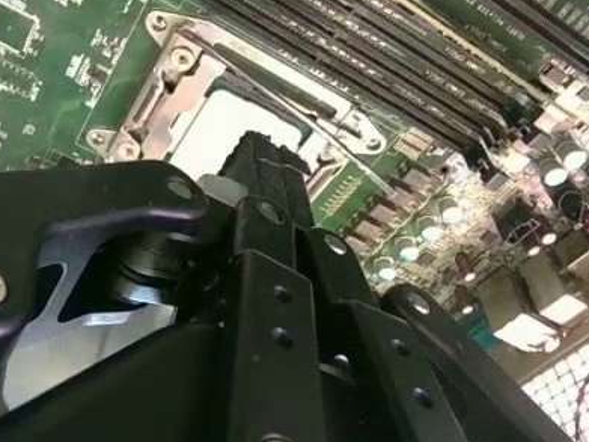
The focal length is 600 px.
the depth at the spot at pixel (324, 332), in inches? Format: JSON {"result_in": 4.2}
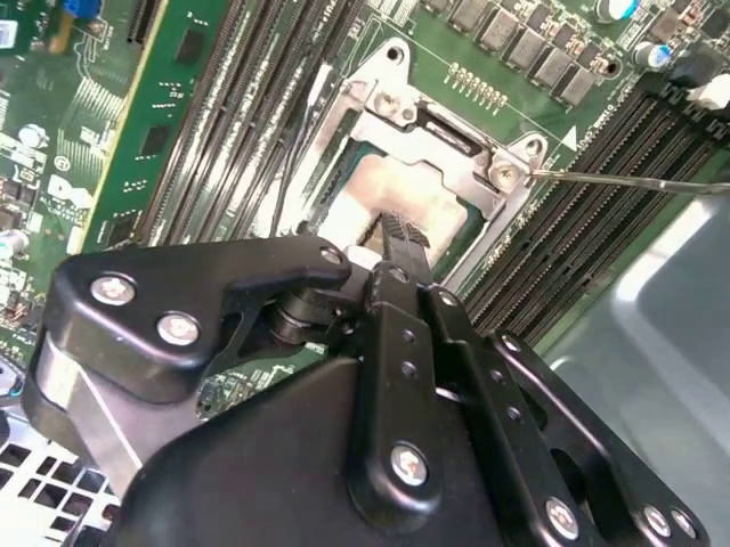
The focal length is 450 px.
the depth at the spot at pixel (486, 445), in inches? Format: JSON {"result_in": 3.1}
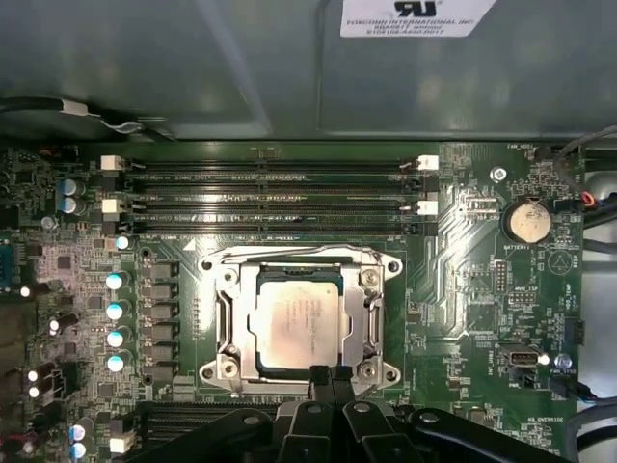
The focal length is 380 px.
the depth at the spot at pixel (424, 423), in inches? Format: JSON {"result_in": 4.2}
